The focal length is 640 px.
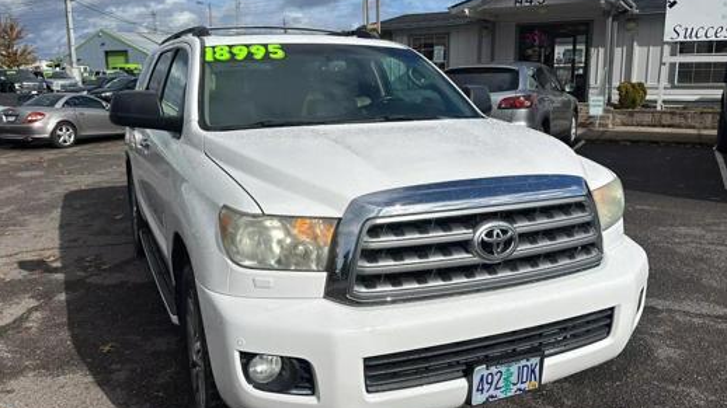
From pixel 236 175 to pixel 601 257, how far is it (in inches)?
61.0

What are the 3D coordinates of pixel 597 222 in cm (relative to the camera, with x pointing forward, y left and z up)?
(271, -97, -7)

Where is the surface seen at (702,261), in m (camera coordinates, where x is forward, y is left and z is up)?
(5.33, -2.74, -0.46)

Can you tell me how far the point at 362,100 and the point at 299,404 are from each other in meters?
1.91

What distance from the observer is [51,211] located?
26.3ft

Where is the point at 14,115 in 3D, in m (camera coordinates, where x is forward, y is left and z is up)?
(14.73, 8.23, 2.08)

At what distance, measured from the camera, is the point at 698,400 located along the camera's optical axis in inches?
127

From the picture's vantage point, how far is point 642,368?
3546 millimetres

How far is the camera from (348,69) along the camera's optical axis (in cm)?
385

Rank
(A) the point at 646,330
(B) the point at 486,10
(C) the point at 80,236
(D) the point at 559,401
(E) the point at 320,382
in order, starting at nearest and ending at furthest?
(E) the point at 320,382, (D) the point at 559,401, (A) the point at 646,330, (C) the point at 80,236, (B) the point at 486,10

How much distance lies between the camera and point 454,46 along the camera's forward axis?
66.8 feet

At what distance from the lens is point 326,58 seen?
3860 millimetres

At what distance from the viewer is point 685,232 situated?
244 inches

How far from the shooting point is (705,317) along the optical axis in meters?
4.20

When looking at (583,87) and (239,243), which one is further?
(583,87)

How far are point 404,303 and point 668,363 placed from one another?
204cm

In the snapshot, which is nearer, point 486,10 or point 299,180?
point 299,180

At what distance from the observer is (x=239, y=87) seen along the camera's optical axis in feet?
11.5

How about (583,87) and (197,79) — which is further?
(583,87)

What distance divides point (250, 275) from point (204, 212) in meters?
0.41

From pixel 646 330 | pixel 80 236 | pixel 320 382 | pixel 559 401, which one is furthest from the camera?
pixel 80 236

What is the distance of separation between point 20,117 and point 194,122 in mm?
13565

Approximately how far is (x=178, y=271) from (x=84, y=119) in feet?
46.5
